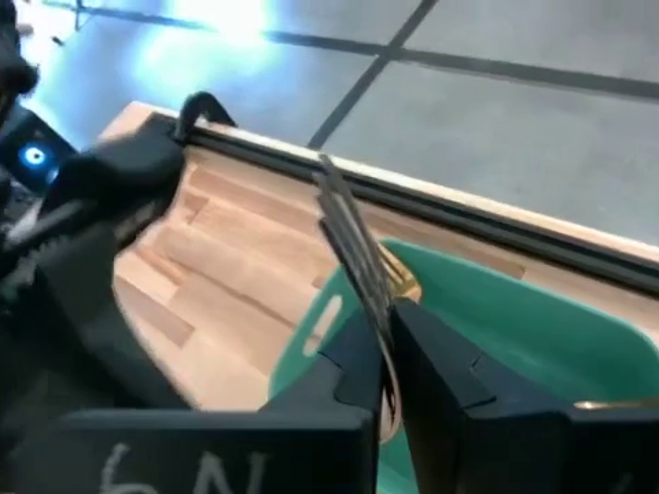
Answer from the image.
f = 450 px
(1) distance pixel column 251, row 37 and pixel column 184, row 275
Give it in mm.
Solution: approx. 2232 mm
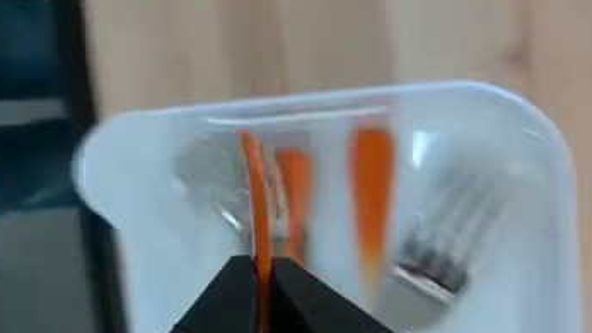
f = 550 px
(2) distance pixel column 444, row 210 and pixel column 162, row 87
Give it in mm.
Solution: approx. 132 mm
